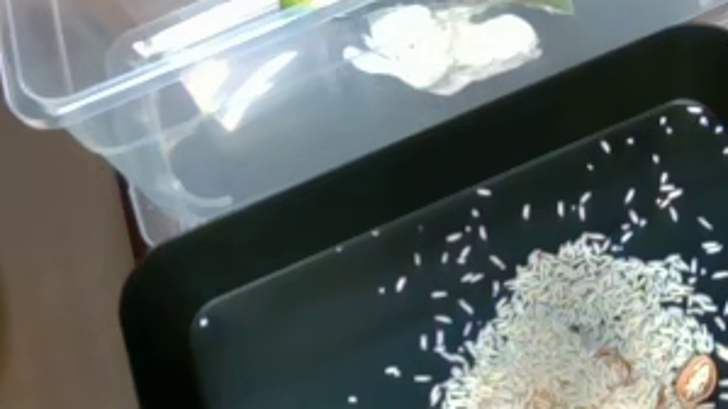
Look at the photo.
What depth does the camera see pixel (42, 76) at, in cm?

30.3 cm

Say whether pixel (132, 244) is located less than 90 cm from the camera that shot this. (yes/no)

Yes

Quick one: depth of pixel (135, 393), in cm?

30.4 cm

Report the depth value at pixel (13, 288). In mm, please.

379 mm

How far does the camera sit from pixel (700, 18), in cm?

34.6 cm

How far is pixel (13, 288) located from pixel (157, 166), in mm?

104 mm

